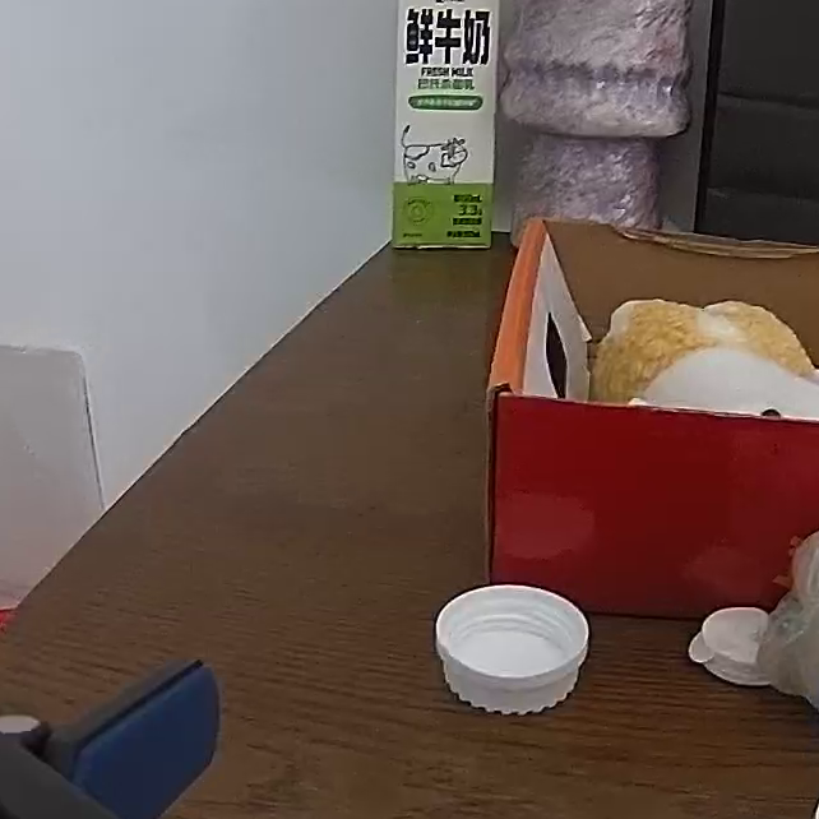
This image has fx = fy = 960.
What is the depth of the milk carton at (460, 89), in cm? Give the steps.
Real size ~ 7.0 cm
Opposite edges: (396, 87), (496, 91)
Size in pixels = sqrt((496 - 396)**2 + (91 - 87)**2) = 100 px
Depth = focal length * real size / size in pixels = 960 * 7.0 / 100 = 67.2 cm
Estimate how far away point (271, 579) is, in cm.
30.0
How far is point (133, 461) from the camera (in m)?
0.925
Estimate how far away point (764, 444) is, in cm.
25.5
